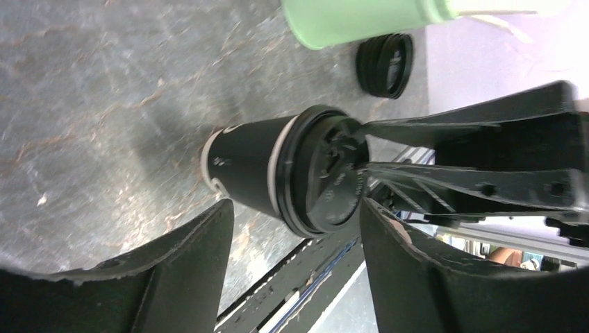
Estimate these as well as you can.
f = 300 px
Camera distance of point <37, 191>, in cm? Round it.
Approx. 17 centimetres

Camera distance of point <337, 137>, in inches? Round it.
Approx. 8 inches

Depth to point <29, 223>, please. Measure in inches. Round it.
Approx. 7 inches

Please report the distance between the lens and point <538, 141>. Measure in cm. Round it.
Approx. 19 centimetres

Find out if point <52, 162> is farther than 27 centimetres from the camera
No

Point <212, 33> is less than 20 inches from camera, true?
Yes

